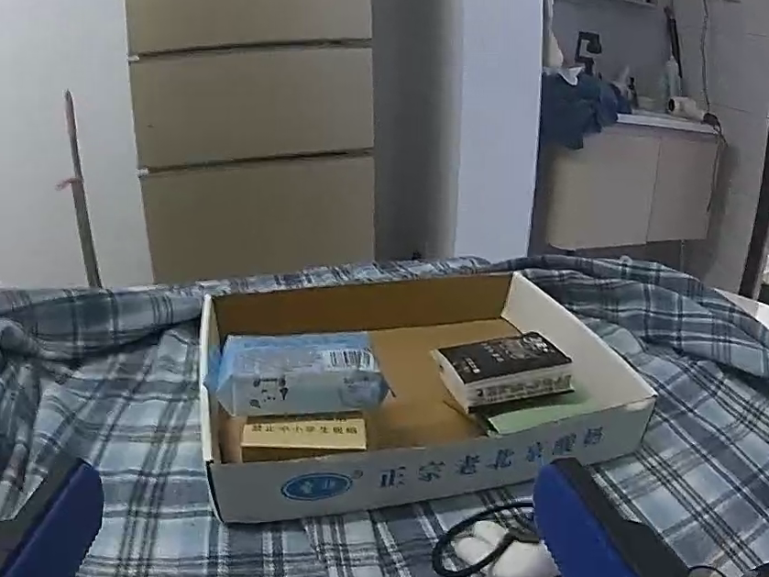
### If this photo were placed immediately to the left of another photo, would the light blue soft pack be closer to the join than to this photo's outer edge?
no

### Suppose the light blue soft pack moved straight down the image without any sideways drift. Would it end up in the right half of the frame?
no

